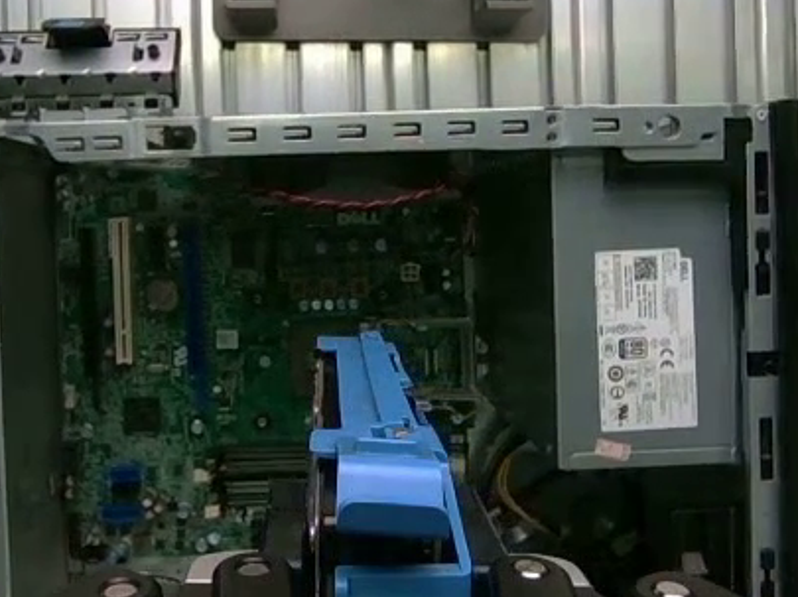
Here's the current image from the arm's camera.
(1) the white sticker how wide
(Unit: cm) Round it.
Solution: Probably around 4 centimeters.
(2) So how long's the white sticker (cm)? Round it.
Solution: It's 8 centimeters long.
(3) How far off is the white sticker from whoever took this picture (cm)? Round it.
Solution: That's 33 centimeters.
